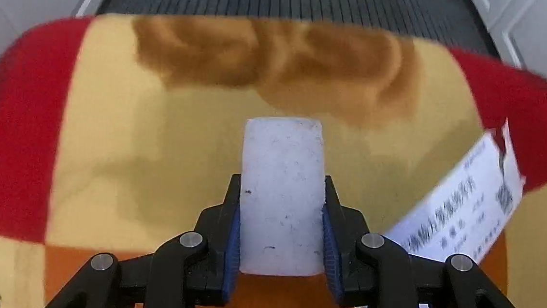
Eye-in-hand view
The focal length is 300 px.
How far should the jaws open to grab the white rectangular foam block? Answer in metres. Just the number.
0.027
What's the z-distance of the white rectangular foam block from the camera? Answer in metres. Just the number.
0.088
